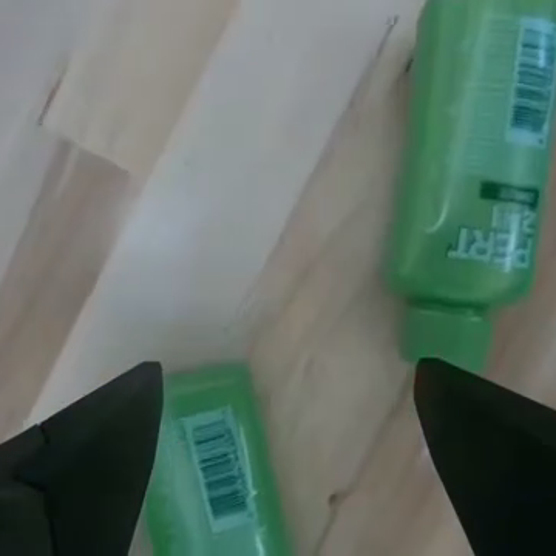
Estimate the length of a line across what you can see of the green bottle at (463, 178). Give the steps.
True span ~ 3.5 cm
Edges: (405, 171), (544, 189)
Span in the image = sqrt((544 - 405)**2 + (189 - 171)**2) = 140 px
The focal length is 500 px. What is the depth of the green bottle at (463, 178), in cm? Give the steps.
Distance = focal length * true span / span in the image = 500 * 3.5 / 140 = 12.5 cm
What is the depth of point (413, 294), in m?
0.132
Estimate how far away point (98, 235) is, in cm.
15.5
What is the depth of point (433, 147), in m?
0.128
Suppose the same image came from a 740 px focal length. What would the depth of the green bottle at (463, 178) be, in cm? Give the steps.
Distance = focal length * true span / span in the image = 740 * 3.5 / 140 = 18.5 cm
